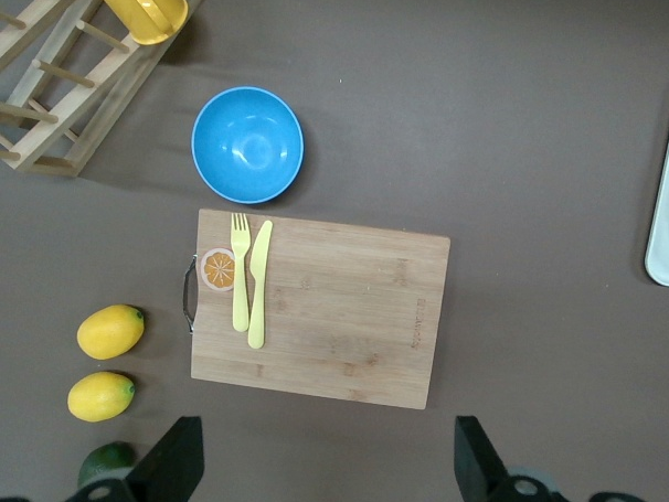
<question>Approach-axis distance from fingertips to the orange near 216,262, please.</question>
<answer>407mm</answer>
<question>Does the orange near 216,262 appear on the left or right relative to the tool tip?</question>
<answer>Left</answer>
